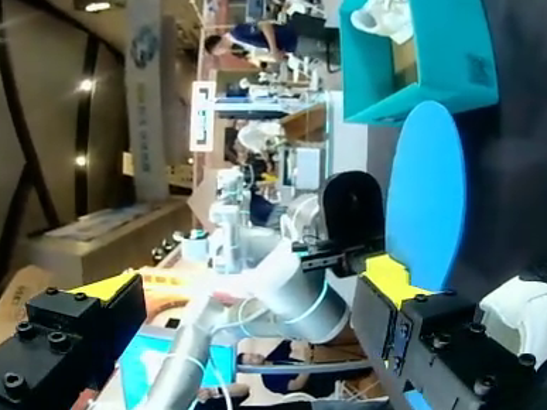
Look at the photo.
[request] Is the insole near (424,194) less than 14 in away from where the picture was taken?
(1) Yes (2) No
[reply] (1) Yes
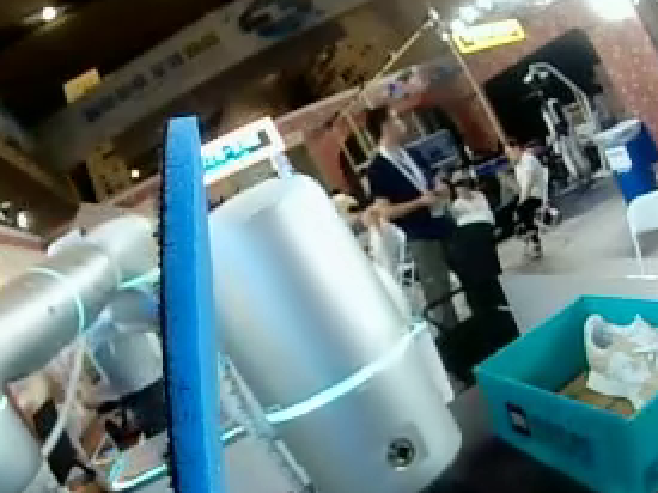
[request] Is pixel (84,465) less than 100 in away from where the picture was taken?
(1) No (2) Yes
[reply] (2) Yes
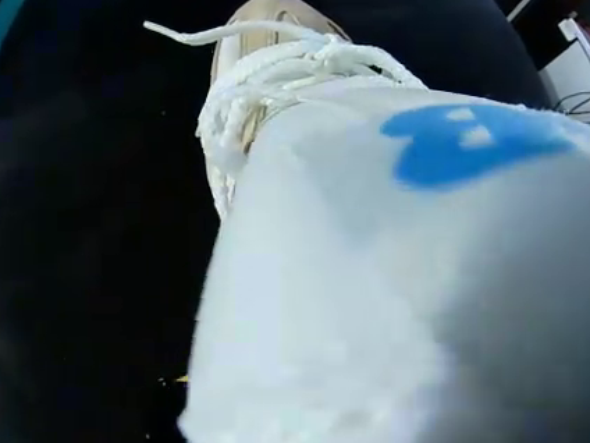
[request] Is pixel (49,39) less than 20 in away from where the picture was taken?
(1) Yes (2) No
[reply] (1) Yes
